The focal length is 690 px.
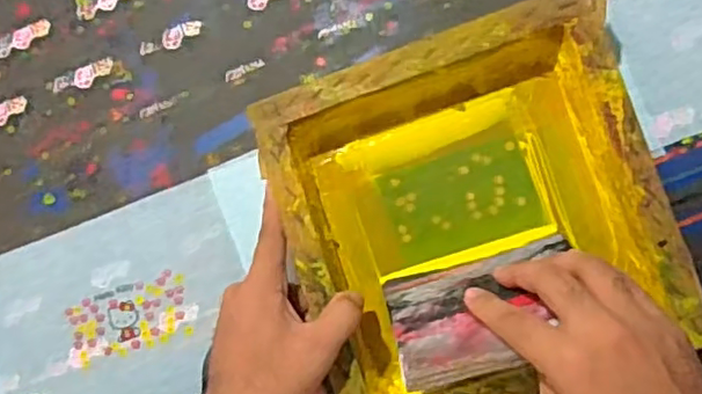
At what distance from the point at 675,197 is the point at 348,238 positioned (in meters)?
0.229

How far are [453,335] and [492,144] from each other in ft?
0.502

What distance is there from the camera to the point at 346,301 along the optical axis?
0.442m

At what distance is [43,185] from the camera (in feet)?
1.757

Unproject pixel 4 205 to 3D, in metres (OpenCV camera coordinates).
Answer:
(-0.272, 0.007, 0.540)

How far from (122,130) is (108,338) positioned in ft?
0.525

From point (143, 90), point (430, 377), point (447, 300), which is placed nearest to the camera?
point (430, 377)

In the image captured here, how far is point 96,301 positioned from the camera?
0.521 metres

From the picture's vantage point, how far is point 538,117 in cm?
49.0

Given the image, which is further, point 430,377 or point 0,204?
point 0,204

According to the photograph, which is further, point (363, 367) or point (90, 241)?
point (90, 241)

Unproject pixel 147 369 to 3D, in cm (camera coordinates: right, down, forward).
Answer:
(-15.3, 13.0, 51.3)

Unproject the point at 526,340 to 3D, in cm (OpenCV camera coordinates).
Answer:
(9.4, 7.7, 36.4)

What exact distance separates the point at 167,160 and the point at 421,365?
0.255 m

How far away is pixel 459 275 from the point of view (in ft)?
1.490

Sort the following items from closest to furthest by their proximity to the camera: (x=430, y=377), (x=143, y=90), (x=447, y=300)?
(x=430, y=377)
(x=447, y=300)
(x=143, y=90)

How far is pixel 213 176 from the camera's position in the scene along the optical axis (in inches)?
20.40

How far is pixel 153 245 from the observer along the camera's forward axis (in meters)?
0.517

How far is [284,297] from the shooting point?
445 millimetres

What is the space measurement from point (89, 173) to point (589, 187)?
37.5 centimetres

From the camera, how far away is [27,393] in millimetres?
525

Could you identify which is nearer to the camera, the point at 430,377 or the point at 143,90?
the point at 430,377

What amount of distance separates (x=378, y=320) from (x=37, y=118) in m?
0.313
